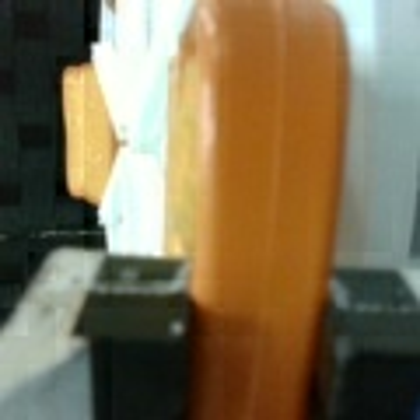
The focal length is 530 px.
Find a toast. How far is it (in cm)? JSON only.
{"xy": [264, 201], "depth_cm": 5.3}
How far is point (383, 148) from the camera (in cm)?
9.1
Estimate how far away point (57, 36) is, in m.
0.570
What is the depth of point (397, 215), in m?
0.094
